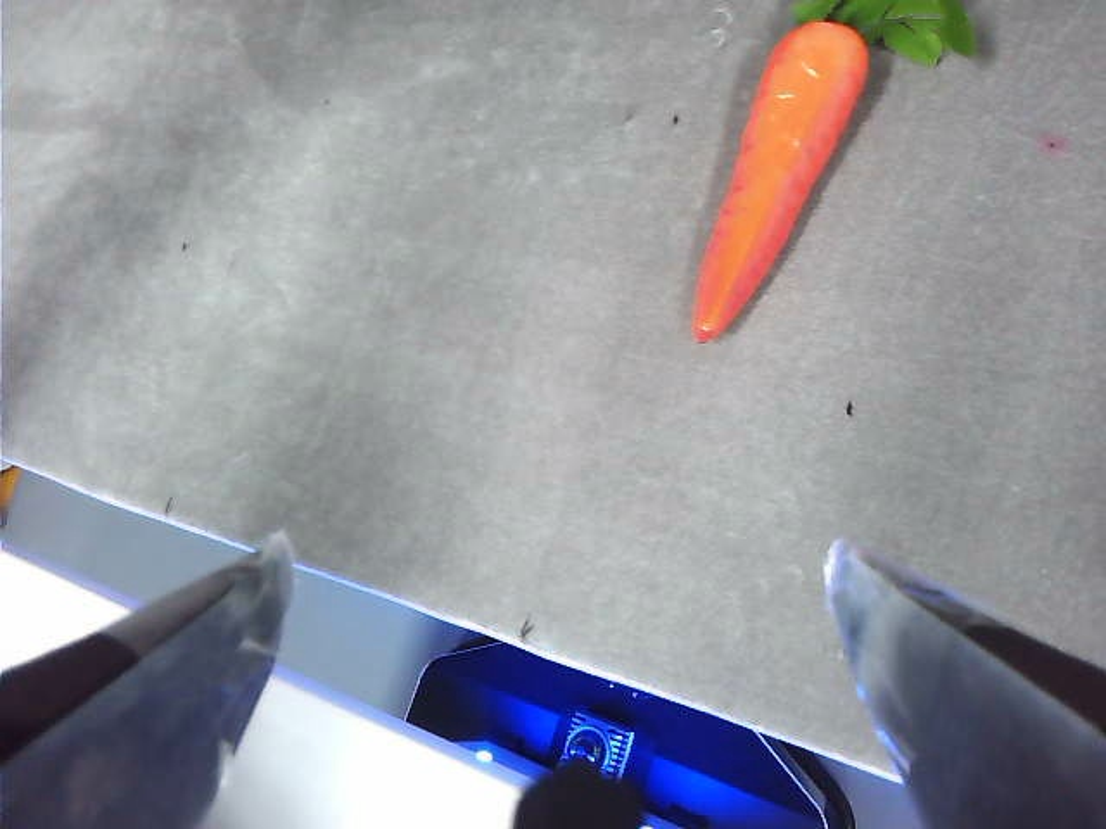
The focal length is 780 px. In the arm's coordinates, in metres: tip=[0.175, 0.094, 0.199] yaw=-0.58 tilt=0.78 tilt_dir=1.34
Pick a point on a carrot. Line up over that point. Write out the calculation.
Carrot: at (813, 82)
Going straight down, the gripper lands at: (720, 638)
Offset right in the image ~ 0.057 m
Offset up in the image ~ 0.214 m
Image right, in the arm's axes = (cos(yaw), sin(yaw)) = (cos(-0.58), sin(-0.58)) = (0.836, -0.548)
Image up, in the arm's axes = (-sin(yaw), cos(yaw)) = (0.548, 0.836)
Move = offset right * image right + offset up * image up = 0.057 * (0.836, -0.548) + 0.214 * (0.548, 0.836) = (0.165, 0.148) m
Target = tip + move = (0.175, 0.094) + (0.165, 0.148) = (0.340, 0.242) m
Length of the move = sqrt(0.165**2 + 0.148**2) = 0.222 m
Already lined up (within 0.02 m)? 0.222 >= 0.02, so no
